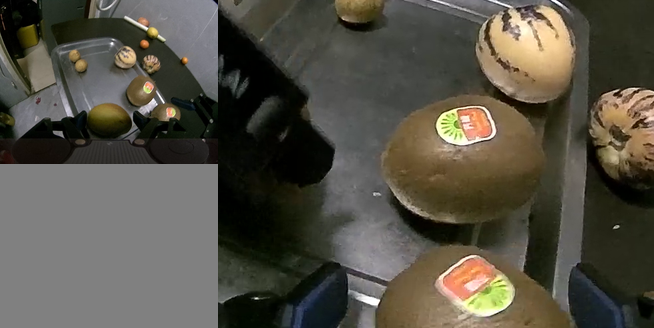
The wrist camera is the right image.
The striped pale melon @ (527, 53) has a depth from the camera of 25.1 cm.
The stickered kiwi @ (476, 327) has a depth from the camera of 13.2 cm.
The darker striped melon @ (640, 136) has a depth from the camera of 22.8 cm.
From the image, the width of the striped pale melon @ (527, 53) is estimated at 5.4 cm.
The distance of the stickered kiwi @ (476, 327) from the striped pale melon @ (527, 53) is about 15.7 cm.
